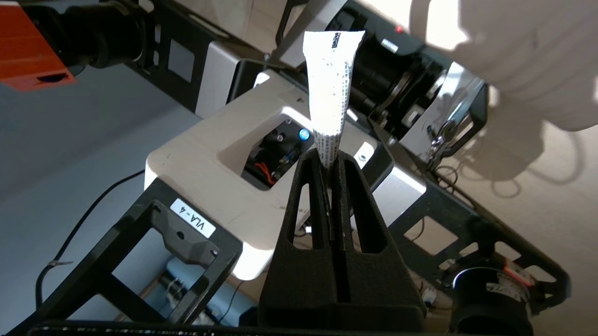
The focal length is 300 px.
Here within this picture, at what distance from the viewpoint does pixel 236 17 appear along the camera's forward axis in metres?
1.224

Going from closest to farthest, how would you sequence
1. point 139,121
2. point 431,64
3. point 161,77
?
point 161,77 → point 431,64 → point 139,121

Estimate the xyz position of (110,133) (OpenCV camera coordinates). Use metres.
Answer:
(-0.571, -0.106, 0.896)

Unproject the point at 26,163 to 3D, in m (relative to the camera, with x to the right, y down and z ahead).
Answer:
(-0.695, -0.014, 0.755)

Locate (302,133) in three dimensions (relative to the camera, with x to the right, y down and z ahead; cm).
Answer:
(0.3, -5.5, 47.3)

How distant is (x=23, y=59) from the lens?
0.348 m

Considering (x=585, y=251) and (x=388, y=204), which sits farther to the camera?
(x=585, y=251)

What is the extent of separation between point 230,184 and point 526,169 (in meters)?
1.018

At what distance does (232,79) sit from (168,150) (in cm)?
21.8

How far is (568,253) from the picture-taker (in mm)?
984

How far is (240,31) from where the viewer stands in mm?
1252

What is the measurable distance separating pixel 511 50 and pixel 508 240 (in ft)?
0.998

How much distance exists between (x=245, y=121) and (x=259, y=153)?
171 millimetres

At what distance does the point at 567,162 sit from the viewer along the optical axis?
86.7 centimetres

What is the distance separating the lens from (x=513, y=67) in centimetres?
19.0

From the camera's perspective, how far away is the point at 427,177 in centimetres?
41.3

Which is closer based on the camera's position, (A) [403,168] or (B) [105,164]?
(A) [403,168]

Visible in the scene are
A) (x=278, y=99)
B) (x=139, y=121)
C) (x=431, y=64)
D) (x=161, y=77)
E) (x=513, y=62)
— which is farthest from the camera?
(x=139, y=121)

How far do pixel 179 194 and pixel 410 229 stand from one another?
358mm

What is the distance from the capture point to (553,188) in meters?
0.919

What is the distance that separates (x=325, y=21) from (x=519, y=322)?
74.4 centimetres

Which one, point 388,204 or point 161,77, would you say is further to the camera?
point 161,77

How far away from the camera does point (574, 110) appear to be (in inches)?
7.24
